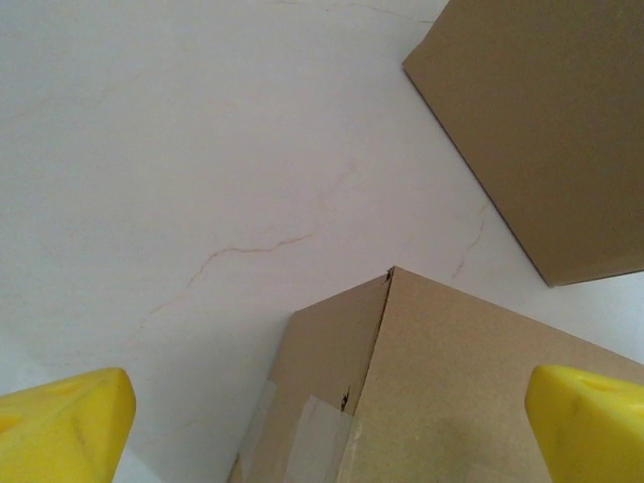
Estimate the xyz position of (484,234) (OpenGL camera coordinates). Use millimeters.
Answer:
(133, 5, -324)

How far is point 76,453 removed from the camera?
7.5 centimetres

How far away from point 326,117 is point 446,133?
4.26 inches

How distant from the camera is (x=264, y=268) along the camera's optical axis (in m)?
0.269

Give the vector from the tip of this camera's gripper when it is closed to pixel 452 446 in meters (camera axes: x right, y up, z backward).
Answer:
(0.032, -0.019, -0.009)

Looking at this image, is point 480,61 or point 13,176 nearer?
point 13,176

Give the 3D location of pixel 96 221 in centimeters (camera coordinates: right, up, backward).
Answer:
(-14.4, 1.2, -24.9)

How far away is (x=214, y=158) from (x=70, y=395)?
22.5 cm

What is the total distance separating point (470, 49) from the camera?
286 millimetres

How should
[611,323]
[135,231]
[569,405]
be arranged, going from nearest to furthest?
[569,405], [135,231], [611,323]

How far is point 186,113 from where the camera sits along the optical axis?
286 mm

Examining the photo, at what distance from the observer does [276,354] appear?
25.4cm

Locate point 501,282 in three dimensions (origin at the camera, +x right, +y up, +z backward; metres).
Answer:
(0.143, -0.033, -0.316)

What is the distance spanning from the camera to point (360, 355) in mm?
111

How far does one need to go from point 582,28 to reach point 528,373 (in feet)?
0.697

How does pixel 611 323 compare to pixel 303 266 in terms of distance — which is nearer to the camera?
pixel 303 266

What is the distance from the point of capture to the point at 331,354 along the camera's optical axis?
139mm

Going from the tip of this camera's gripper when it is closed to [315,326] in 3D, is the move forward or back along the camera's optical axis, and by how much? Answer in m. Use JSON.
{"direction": "forward", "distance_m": 0.092}

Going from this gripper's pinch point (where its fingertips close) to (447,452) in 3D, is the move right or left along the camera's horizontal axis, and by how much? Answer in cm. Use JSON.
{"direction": "right", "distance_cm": 3.1}

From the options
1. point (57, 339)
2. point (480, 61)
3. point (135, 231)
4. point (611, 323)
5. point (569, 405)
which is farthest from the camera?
point (611, 323)

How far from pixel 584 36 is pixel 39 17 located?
0.356m

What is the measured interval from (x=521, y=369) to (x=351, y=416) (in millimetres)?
51

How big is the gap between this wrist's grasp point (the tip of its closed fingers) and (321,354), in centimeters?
5.8

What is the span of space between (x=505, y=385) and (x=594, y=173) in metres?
0.210

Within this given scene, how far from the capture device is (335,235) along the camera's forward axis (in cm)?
28.9

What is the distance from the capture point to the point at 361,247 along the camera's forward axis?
0.959 feet

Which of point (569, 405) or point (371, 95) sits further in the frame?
point (371, 95)
